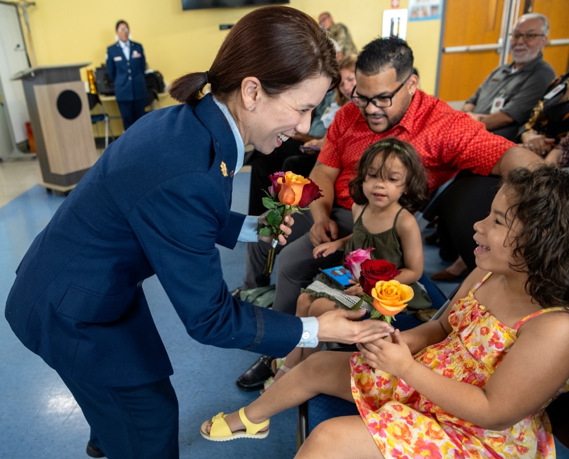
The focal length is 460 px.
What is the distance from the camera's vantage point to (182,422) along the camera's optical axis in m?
1.90

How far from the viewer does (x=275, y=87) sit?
41.0 inches

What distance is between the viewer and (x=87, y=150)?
524 cm

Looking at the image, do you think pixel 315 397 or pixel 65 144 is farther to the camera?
pixel 65 144

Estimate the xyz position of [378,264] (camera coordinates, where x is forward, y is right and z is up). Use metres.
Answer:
(1.12, 0.23, -0.09)

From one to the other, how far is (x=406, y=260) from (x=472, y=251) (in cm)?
34

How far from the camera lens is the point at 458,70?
7.62 m

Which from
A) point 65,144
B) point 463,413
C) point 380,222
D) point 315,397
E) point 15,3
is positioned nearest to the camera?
point 463,413

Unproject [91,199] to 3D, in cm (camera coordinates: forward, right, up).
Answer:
(107, -45, 7)

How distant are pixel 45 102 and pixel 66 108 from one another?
0.22 meters

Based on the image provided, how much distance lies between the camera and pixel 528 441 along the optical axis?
1.12m

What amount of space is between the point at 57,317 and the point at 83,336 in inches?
3.1

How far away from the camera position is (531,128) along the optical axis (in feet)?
10.5

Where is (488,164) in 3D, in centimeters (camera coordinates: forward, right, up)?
(203, 90, 29)

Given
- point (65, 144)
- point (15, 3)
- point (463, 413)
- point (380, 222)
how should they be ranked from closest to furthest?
point (463, 413) → point (380, 222) → point (65, 144) → point (15, 3)

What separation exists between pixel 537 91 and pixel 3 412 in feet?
13.5

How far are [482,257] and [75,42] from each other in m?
8.19

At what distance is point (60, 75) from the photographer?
4930 mm

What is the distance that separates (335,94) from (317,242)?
1.95m

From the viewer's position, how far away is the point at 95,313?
113cm

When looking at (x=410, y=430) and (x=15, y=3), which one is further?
(x=15, y=3)

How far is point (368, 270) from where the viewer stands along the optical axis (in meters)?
1.11

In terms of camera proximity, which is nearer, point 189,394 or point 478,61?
point 189,394
